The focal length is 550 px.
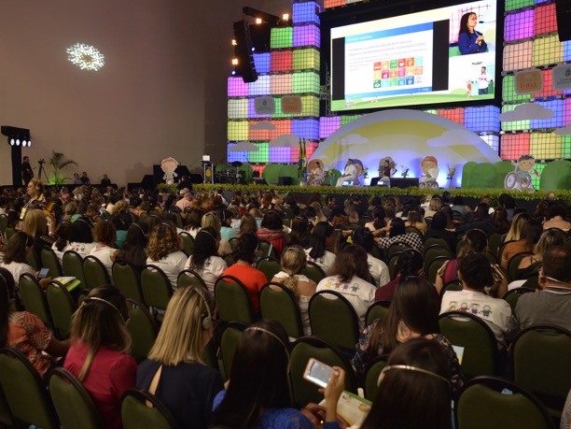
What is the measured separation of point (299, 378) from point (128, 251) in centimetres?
304

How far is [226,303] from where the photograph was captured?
426 centimetres

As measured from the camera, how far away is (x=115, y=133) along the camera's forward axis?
21.5 meters

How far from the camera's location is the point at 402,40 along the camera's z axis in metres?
20.3

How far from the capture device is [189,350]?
7.18 ft

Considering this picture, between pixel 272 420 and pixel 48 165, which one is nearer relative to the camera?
pixel 272 420

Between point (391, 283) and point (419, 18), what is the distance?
1823cm

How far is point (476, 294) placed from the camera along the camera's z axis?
10.5ft

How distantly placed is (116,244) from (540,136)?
1445 cm

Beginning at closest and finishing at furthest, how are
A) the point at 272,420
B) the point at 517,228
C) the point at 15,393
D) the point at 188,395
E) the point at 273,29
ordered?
1. the point at 272,420
2. the point at 188,395
3. the point at 15,393
4. the point at 517,228
5. the point at 273,29

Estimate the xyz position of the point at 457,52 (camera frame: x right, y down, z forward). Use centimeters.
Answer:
(601, -564, 1892)

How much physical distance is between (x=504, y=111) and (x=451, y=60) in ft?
9.40

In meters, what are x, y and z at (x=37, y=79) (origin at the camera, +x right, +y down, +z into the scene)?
(-8.57, -4.65, 18.98)

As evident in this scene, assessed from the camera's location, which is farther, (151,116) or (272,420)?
(151,116)

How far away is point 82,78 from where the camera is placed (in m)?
20.3

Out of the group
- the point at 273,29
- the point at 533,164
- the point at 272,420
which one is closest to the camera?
the point at 272,420

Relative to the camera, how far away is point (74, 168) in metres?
20.1

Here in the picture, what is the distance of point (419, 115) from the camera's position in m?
19.0

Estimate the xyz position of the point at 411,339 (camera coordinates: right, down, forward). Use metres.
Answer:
(0.36, 0.36, 1.56)

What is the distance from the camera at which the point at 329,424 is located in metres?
1.82

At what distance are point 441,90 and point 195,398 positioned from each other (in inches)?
742

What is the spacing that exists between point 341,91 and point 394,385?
21.4 m

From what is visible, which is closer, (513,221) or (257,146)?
(513,221)
